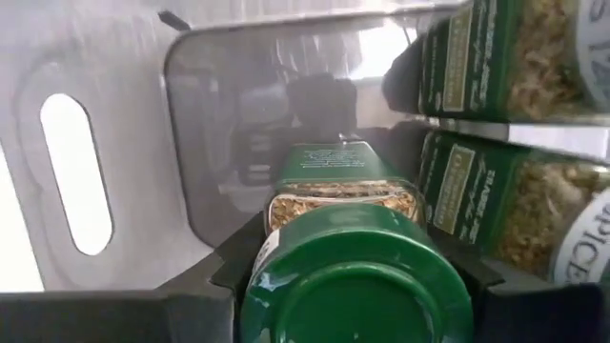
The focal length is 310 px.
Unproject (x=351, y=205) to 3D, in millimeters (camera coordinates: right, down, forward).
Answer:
(10, 7, 71)

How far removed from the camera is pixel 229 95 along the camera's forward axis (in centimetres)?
16.2

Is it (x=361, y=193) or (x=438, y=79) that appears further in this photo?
(x=438, y=79)

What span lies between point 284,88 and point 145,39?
7.6 centimetres

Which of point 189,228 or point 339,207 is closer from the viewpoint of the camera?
point 339,207

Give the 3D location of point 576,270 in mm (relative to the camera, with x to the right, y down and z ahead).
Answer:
(59, 22, 68)

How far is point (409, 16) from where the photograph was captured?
0.492 feet

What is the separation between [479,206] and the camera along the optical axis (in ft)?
0.350

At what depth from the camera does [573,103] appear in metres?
0.065

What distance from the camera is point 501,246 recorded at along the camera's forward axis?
0.094m

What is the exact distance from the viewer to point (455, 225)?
12.0 centimetres

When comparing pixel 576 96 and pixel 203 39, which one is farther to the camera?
pixel 203 39

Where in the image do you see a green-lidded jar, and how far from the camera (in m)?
(355, 285), 0.058 m

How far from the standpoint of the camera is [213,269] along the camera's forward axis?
2.57 inches

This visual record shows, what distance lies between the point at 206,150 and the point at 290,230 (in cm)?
11.7

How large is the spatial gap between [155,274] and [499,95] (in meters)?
0.191

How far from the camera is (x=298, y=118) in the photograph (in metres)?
0.162
